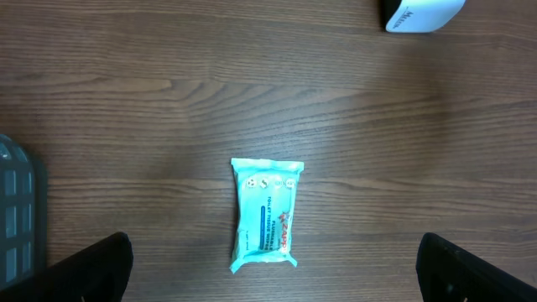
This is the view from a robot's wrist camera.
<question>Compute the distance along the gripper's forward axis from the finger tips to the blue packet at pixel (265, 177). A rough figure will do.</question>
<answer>I'd say 0.21 m.</answer>
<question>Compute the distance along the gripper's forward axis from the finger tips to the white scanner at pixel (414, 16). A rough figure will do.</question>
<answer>I'd say 0.33 m.</answer>
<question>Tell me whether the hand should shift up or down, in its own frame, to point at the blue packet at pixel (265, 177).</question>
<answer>It's down.</answer>
